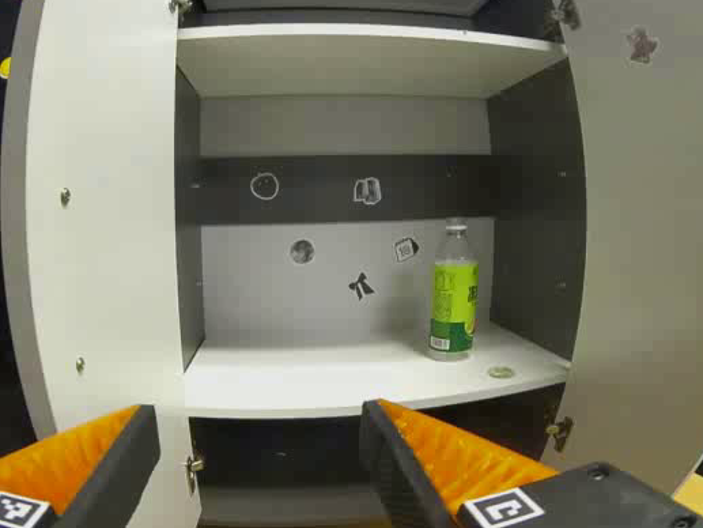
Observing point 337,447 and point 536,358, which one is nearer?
point 536,358

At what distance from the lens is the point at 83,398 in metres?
0.190

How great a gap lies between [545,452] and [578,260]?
0.291 meters

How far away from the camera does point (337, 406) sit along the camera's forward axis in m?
0.447

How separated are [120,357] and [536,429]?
0.558 m

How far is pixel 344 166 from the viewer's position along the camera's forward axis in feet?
2.217

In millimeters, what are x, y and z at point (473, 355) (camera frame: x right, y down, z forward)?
(180, 152, 603)

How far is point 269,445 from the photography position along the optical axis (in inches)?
26.05

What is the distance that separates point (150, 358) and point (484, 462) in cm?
27.9

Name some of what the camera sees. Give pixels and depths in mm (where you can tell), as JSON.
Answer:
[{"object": "small round disc", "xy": [502, 373], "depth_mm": 524}, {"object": "clear bottle", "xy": [453, 291]}]

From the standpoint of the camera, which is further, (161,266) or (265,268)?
(265,268)

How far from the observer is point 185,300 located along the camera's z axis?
20.30 inches

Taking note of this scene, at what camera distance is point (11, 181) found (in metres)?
0.136

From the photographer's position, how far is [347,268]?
70.5 cm

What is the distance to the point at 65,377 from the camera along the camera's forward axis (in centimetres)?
17.2

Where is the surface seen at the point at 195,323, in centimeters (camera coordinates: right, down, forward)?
(-21.6, 10.0, 58.0)

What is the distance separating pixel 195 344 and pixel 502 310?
19.44 inches
